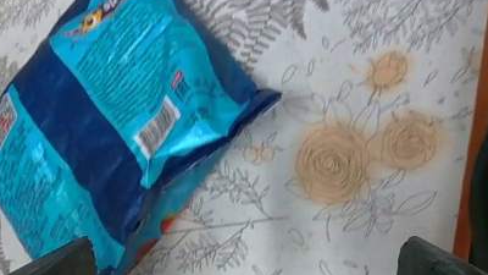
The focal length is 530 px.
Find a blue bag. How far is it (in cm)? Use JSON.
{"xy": [131, 99], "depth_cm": 29.6}
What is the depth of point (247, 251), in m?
0.300
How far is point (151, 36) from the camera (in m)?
0.296
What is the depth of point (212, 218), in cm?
31.1
